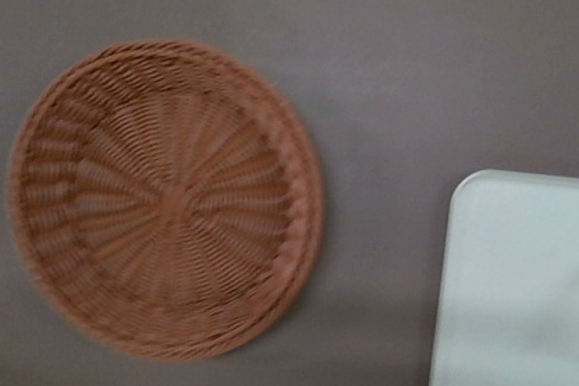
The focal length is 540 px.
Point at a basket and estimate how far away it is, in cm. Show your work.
Position in the image: (164, 180)
Opposite edges: (165, 41), (165, 358)
Span in pixels = 358 − 41 = 317 px
Real span ≈ 29.0 cm
Depth = focal length × real span / span in pixels = 540 × 29.0 / 317 = 49.4 cm
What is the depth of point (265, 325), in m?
0.502
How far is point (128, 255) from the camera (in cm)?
54.2
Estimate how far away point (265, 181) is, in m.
0.528
